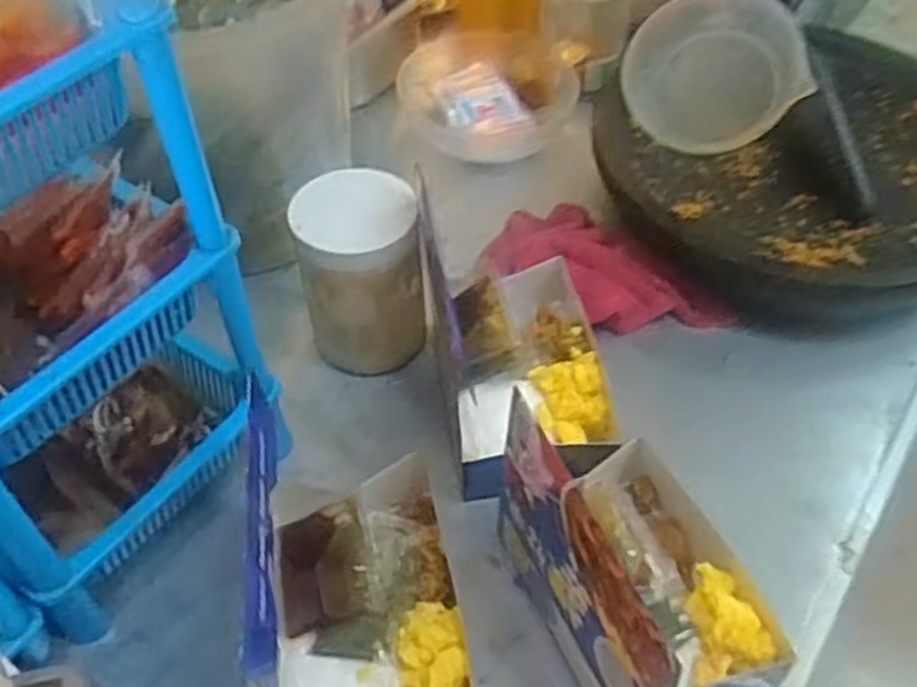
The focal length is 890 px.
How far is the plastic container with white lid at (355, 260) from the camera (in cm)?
64.7
